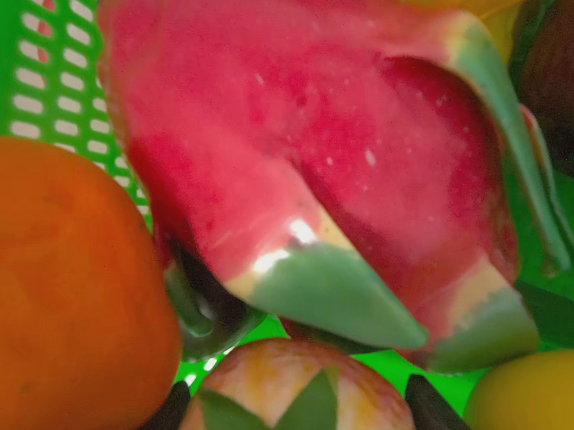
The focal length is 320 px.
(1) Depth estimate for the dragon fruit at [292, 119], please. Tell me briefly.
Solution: Looks like 6.0cm.
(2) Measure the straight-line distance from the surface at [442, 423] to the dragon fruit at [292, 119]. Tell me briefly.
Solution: ~6.7cm
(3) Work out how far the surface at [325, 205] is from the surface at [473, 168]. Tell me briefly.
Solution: About 3.2cm, straight-line.
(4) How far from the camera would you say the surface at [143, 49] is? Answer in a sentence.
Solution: That's 6.8cm.
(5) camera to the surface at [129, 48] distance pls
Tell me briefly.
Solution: Approximately 7.0cm.
